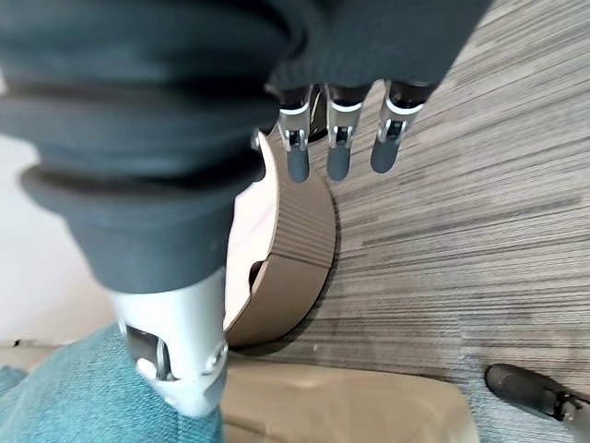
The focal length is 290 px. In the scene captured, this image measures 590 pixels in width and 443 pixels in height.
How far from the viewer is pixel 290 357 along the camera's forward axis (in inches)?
31.01

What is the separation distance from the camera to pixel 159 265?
70mm

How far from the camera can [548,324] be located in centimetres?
48.2

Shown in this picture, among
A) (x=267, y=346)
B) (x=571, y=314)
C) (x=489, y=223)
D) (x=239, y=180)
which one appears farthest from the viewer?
(x=267, y=346)

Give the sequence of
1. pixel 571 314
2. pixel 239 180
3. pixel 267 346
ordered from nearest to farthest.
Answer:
pixel 239 180 < pixel 571 314 < pixel 267 346

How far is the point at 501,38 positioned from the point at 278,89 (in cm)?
83.0

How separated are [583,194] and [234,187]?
0.676 meters

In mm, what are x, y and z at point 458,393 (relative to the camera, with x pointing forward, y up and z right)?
(465, -254, 285)

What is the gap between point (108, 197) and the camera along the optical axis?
2.10 inches

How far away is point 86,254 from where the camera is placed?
2.72 inches

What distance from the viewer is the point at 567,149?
512mm

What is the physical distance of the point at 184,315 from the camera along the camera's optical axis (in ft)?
0.267

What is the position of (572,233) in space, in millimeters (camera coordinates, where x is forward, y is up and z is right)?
(485, 3, 493)

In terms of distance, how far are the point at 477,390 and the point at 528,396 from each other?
3.36 inches

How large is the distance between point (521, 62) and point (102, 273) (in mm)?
831

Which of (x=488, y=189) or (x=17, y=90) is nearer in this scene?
(x=17, y=90)

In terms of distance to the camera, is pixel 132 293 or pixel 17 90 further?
pixel 132 293

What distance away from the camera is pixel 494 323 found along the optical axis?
1.733ft

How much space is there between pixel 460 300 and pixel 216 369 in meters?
0.609

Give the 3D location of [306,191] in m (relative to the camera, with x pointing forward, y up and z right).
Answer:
(0.672, 0.103, 0.058)

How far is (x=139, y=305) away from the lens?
0.078m

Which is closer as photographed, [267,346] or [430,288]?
[430,288]

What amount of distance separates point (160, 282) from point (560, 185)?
690 mm
